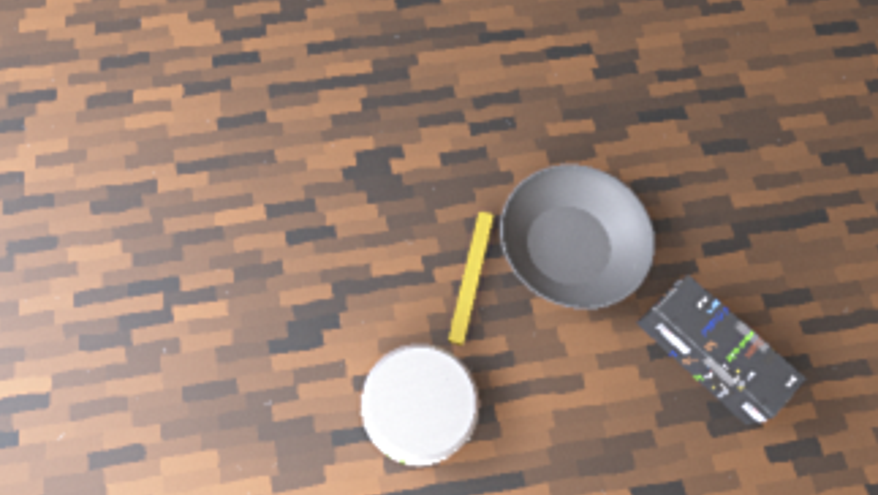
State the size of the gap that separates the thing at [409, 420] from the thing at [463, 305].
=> 1.4 centimetres
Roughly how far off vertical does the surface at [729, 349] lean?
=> 89°
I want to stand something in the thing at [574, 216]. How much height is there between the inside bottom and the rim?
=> 2.4 centimetres
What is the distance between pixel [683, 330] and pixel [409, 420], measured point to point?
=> 21.5 centimetres
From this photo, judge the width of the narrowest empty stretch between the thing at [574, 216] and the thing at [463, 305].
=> 1.7 centimetres
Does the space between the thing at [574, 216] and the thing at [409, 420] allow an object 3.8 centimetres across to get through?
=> Yes
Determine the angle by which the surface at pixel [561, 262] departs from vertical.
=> 90°
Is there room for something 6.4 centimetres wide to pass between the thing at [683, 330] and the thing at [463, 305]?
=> Yes
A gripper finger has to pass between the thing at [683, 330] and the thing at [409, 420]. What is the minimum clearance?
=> 14.6 centimetres
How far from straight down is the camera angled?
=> 21°
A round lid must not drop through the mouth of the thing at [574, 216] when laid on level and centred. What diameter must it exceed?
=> 11.9 centimetres
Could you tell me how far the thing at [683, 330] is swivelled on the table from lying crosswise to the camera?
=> 45°
